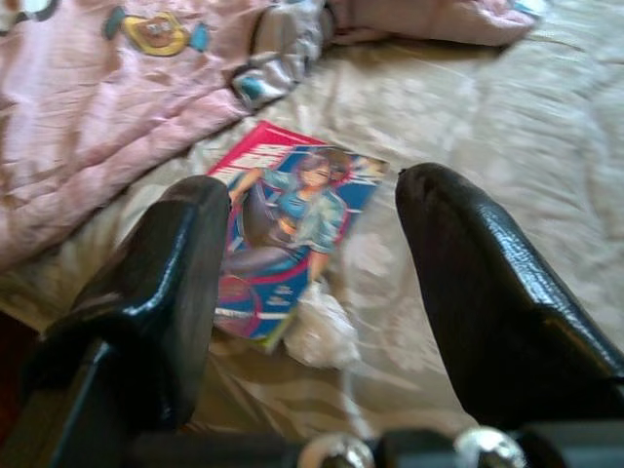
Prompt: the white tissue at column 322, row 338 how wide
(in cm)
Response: 4.8 cm.

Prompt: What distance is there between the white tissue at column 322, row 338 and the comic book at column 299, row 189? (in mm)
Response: 143 mm.

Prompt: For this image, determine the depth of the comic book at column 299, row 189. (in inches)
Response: 13.9 in.

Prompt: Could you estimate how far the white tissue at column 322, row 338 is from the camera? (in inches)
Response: 10.4 in.

